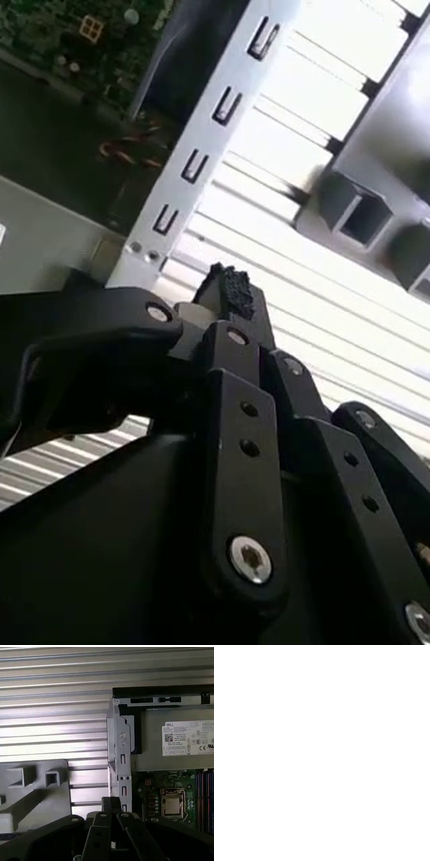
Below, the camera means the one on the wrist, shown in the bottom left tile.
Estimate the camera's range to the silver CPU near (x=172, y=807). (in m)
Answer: Close to 0.374 metres.
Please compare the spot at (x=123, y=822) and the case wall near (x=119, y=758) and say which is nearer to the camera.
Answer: I'd say the spot at (x=123, y=822).
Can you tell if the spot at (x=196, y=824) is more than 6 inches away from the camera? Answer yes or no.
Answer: Yes.
